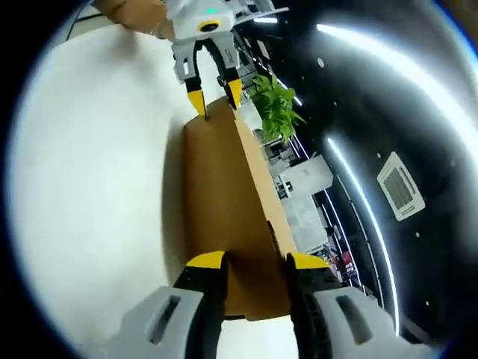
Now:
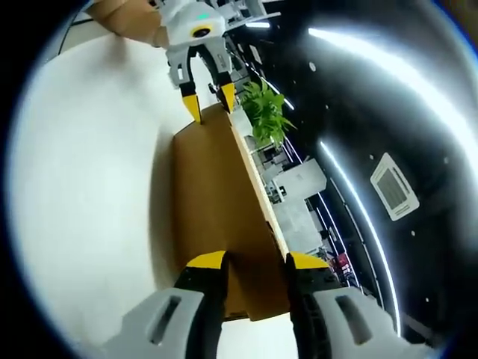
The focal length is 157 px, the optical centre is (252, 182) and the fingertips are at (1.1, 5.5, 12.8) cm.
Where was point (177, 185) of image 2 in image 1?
[189, 176]
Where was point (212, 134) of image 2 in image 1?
[217, 129]
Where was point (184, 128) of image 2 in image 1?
[192, 120]
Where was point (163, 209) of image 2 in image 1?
[175, 203]
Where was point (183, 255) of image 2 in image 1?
[195, 251]
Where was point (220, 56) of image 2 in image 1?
[228, 51]
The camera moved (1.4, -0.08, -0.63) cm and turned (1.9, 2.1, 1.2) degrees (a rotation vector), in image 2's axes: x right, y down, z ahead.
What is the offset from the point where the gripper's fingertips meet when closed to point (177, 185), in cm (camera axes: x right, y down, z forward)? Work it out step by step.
In image 1: (189, 176)
Lens distortion: small
With the camera's turn undone = (189, 176) rotated by (-1.9, -2.1, -1.2) degrees = (182, 183)
Parallax in x = 182 - 177 = 5 px, too small to triangulate
Estimated depth ≈ 19.1 cm
Right of the camera ≈ -9.9 cm
Down from the camera ≈ 0.4 cm
From the fingertips = (right, down, depth) - fingertips = (-9.9, 0.4, 19.1) - (1.1, 5.5, 12.8) = (-11.0, -5.1, 6.3) cm
Between the fingers? no
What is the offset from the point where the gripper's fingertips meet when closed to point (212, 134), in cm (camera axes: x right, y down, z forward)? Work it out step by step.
In image 1: (217, 129)
Lens distortion: small
With the camera's turn undone = (217, 129) rotated by (-1.9, -2.1, -1.2) degrees = (210, 135)
Parallax in x = 210 - 212 = -2 px, too small to triangulate
Estimated depth ≈ 19.5 cm
Right of the camera ≈ -5.2 cm
Down from the camera ≈ -6.3 cm
From the fingertips = (right, down, depth) - fingertips = (-5.2, -6.3, 19.5) - (1.1, 5.5, 12.8) = (-6.3, -11.8, 6.7) cm
Between the fingers? no
